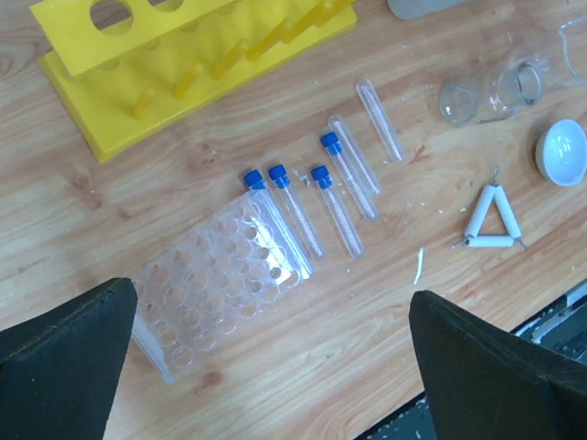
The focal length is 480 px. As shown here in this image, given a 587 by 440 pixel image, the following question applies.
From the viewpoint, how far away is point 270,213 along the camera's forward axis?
375 mm

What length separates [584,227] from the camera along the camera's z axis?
52.7 centimetres

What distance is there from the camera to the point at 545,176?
0.482 m

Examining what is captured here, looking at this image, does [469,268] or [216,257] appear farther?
[469,268]

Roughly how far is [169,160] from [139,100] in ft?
0.164

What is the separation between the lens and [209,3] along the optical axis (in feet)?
0.881

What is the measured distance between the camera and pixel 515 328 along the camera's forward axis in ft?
1.623

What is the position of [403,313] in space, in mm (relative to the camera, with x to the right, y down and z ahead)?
(98, 85, 435)

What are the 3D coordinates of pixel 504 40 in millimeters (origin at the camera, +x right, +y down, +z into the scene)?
(204, -174, 477)

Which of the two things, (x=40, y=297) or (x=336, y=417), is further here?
(x=336, y=417)

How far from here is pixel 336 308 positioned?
40.8 cm

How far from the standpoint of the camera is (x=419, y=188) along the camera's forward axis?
0.440 m

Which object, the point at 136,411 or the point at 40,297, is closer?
the point at 40,297

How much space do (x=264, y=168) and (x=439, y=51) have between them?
0.204 m

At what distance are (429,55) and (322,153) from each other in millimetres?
143

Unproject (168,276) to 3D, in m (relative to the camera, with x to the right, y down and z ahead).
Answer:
(-0.090, 0.041, 0.342)

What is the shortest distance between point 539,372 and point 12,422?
0.298 ft

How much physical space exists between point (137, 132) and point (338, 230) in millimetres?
179

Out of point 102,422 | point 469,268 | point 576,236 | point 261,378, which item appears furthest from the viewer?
point 576,236

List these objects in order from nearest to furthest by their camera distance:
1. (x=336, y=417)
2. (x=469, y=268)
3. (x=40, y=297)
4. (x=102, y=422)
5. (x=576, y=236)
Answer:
(x=102, y=422) → (x=40, y=297) → (x=336, y=417) → (x=469, y=268) → (x=576, y=236)

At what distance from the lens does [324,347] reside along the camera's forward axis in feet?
1.327

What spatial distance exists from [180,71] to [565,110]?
40.3 cm

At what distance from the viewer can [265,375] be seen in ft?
1.258
